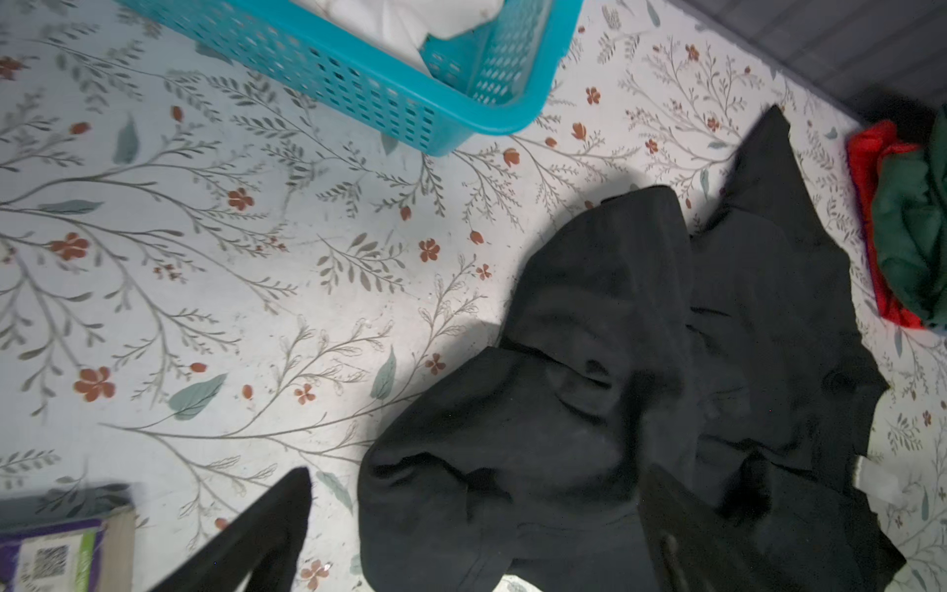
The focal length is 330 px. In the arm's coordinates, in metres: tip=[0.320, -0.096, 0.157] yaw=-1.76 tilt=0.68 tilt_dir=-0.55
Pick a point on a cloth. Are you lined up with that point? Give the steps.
Cloth: pixel (682, 354)
Where the gripper would land if lowered straight down: (417, 414)
Offset right in the picture ≈ 0.202 m
Offset up in the picture ≈ 0.034 m
Picture right, in the arm's axes = (cos(yaw), sin(yaw)) = (cos(-1.76), sin(-1.76)) = (-0.188, -0.982)
Picture up, in the arm's axes = (-sin(yaw), cos(yaw)) = (0.982, -0.188)
Move = offset right × picture right + offset up × picture up = 0.202 × (-0.188, -0.982) + 0.034 × (0.982, -0.188) = (-0.005, -0.205) m
New position = tip + move = (0.320, -0.096) + (-0.005, -0.205) = (0.315, -0.301) m
Length of the move = √((-0.005)² + (-0.205)²) = 0.205 m
Lined up (within 0.02 m)? 0.205 ≥ 0.02, so no
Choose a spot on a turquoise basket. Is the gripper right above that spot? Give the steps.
Turquoise basket: pixel (511, 58)
Where the gripper would land if lowered straight down: (417, 414)
Offset right in the picture ≈ 0.047 m
Offset up in the picture ≈ 0.206 m
Picture right, in the arm's axes = (cos(yaw), sin(yaw)) = (cos(-1.76), sin(-1.76)) = (-0.188, -0.982)
Picture up, in the arm's axes = (-sin(yaw), cos(yaw)) = (0.982, -0.188)
Move = offset right × picture right + offset up × picture up = 0.047 × (-0.188, -0.982) + 0.206 × (0.982, -0.188) = (0.193, -0.085) m
New position = tip + move = (0.320, -0.096) + (0.193, -0.085) = (0.513, -0.181) m
Length of the move = √(0.193² + (-0.085)²) = 0.211 m
Lined up (within 0.02 m)? 0.211 ≥ 0.02, so no
